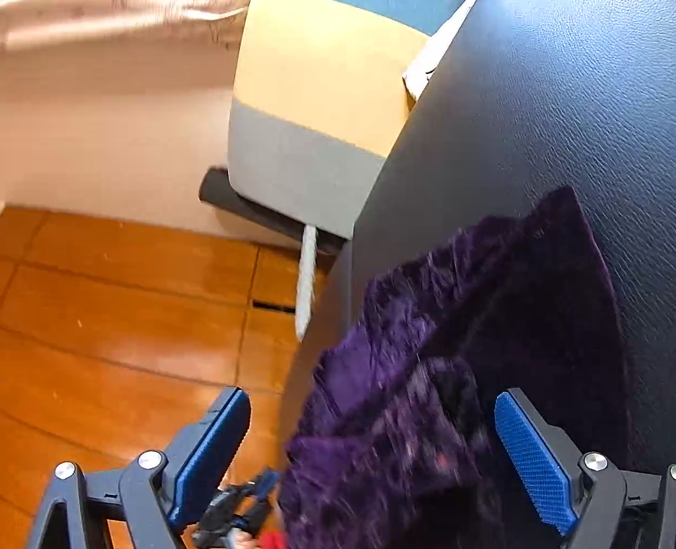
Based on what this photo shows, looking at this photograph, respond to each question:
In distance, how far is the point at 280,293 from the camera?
5.034 feet

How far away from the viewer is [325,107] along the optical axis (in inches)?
31.85

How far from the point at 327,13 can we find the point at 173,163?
96.2 centimetres

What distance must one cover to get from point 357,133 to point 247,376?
987 mm

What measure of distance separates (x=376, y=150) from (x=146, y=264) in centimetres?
120.7

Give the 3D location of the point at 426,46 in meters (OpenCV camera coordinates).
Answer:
(0.185, -0.522, 0.618)

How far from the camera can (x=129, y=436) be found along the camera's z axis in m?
1.014

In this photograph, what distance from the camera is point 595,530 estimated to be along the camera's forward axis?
4.1 centimetres

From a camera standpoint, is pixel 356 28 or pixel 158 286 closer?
pixel 356 28

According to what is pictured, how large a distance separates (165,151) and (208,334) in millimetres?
800

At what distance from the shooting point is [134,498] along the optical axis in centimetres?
5.4

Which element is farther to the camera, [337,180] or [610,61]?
[337,180]

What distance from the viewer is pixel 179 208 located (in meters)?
1.482

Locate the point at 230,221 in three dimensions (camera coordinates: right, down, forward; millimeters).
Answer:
(-513, -252, 1534)

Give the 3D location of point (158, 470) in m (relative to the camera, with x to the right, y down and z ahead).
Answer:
(-0.047, 0.048, 0.065)

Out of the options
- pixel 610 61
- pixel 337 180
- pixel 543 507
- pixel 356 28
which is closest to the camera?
pixel 543 507

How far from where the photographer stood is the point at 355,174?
3.171ft

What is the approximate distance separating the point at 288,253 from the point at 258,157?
0.725 metres

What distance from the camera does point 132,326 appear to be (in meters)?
1.267

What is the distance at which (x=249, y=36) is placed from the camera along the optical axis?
0.679m

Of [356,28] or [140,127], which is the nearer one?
[356,28]

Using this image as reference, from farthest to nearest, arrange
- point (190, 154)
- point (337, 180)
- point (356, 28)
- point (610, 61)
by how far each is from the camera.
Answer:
point (190, 154)
point (337, 180)
point (356, 28)
point (610, 61)

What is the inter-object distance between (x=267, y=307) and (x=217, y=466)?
143.0 cm
